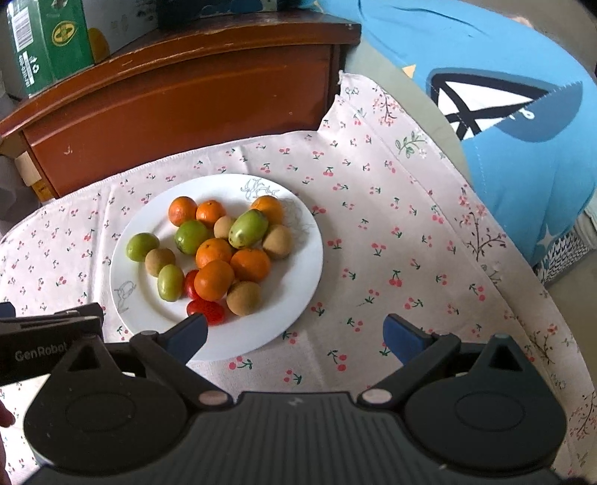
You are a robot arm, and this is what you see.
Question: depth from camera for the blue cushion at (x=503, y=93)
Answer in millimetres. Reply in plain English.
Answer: 126 mm from the camera.

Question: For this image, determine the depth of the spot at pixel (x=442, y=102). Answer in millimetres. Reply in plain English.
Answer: Close to 183 mm.

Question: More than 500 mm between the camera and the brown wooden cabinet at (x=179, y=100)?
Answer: no

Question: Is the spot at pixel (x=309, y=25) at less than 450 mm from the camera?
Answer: yes

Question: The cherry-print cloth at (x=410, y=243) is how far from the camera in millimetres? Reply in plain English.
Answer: Looks like 265 mm.

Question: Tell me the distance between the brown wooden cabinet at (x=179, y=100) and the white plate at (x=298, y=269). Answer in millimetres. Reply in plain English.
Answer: Just about 250 mm.

